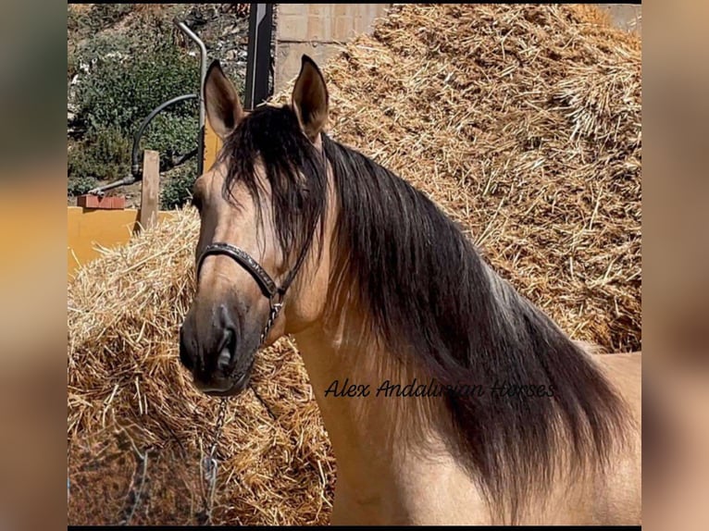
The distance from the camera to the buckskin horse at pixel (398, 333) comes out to 2.07 meters.
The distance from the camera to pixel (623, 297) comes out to 2.89 meters.
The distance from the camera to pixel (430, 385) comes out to 2.08 meters.
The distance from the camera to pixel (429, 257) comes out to 2.09 meters.
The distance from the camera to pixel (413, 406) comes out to 2.07 meters.
